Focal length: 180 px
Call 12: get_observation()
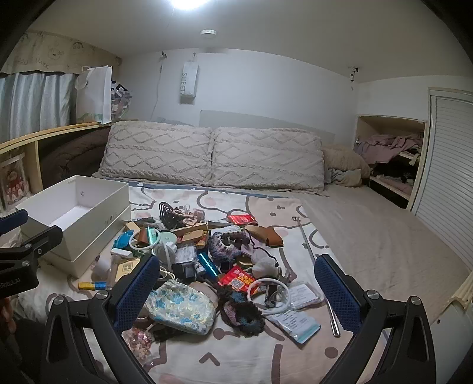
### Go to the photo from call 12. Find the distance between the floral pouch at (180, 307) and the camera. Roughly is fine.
9 inches

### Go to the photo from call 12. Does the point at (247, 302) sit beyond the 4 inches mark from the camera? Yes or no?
yes

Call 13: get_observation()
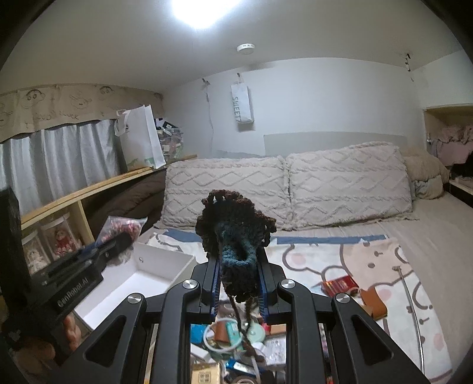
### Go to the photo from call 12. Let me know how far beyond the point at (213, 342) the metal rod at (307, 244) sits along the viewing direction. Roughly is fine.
11 inches

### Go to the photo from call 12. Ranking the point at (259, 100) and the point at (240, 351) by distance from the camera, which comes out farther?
the point at (259, 100)

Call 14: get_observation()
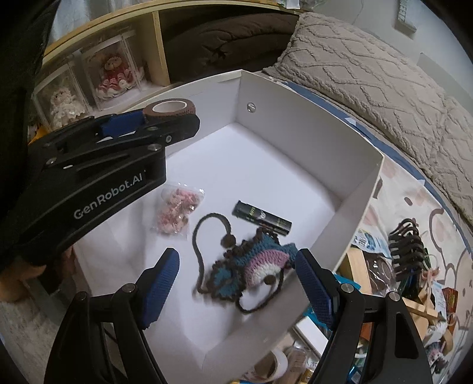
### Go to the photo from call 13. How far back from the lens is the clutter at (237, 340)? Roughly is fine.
11 inches

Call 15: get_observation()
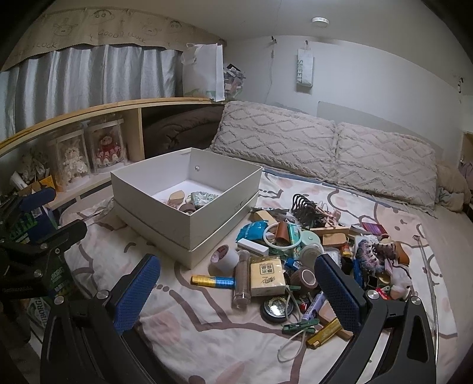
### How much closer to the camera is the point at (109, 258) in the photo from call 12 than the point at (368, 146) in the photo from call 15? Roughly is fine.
15 inches

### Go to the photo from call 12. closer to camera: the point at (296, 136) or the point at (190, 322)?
the point at (190, 322)

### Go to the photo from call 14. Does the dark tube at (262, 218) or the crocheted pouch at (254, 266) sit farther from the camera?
the dark tube

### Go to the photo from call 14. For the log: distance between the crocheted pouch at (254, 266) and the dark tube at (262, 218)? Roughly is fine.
3 inches

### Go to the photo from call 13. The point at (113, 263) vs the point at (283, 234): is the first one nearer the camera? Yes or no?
yes

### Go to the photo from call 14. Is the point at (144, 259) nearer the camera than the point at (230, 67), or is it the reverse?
the point at (144, 259)

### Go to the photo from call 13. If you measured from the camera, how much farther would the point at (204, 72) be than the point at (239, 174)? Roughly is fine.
9 inches

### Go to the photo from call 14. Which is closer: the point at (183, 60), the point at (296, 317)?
the point at (296, 317)

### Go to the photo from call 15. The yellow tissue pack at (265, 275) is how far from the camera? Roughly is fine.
11 inches

